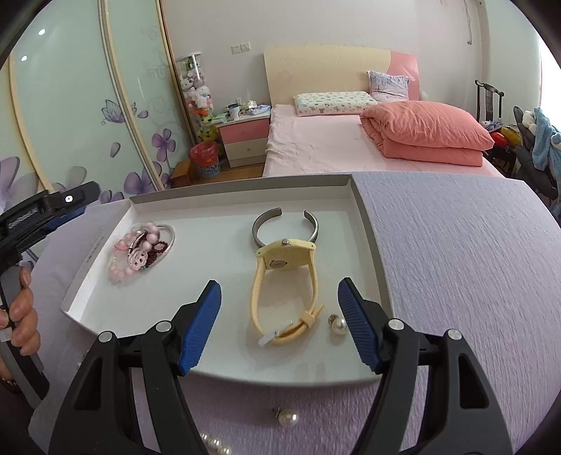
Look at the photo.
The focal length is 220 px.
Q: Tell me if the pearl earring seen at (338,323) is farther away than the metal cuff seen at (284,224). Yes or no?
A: No
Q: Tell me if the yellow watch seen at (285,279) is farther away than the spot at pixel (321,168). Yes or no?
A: No
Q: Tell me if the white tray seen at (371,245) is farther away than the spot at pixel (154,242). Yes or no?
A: No
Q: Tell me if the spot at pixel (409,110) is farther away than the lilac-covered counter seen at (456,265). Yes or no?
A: Yes
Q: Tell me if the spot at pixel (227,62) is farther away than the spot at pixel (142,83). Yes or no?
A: Yes
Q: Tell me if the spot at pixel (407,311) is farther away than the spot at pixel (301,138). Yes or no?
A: No
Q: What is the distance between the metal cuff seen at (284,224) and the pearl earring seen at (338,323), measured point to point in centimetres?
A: About 12.2 centimeters
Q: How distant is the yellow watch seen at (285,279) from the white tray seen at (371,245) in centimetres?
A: About 7.8 centimeters
